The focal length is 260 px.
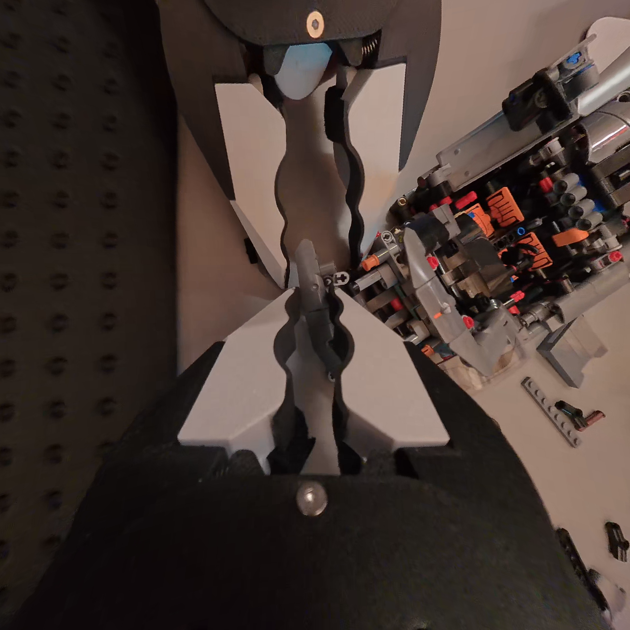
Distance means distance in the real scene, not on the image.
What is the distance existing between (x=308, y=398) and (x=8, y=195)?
0.195m

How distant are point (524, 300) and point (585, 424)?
0.113 metres

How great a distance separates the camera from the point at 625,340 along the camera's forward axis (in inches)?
8.35

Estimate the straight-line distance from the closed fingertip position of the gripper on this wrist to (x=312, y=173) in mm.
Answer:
88

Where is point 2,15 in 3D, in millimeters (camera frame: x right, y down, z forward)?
(-163, -157, 138)

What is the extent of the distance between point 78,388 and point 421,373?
0.536ft

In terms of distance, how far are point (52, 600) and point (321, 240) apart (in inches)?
6.89

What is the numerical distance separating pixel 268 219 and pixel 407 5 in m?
0.091

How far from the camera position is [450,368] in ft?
0.519

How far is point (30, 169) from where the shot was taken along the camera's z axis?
137mm

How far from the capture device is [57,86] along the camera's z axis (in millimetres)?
141

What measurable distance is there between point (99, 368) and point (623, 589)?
390mm

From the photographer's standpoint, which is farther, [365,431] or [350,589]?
[365,431]

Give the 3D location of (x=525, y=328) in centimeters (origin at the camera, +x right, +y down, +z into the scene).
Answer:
(11.6, 0.8, 14.6)

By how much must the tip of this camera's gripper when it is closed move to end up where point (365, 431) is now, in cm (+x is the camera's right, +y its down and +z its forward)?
(1.2, 4.5, -8.5)

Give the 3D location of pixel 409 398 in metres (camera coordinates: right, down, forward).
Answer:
(0.026, 0.023, 0.074)

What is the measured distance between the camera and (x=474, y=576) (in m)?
0.041

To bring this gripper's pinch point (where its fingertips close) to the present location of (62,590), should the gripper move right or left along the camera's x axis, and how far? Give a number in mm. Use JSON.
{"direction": "left", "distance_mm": 40}

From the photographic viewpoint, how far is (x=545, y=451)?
0.196 m

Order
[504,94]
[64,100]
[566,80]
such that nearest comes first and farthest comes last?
[566,80] < [64,100] < [504,94]

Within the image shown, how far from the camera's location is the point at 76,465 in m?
0.132

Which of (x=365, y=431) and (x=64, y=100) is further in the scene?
(x=64, y=100)

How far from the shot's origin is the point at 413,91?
0.361 feet

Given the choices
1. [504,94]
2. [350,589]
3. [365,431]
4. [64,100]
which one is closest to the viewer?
[350,589]

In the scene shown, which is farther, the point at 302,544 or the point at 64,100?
the point at 64,100

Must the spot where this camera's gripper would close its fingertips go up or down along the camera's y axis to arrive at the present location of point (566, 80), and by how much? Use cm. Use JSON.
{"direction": "up", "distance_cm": 8.6}

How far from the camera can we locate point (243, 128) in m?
0.104
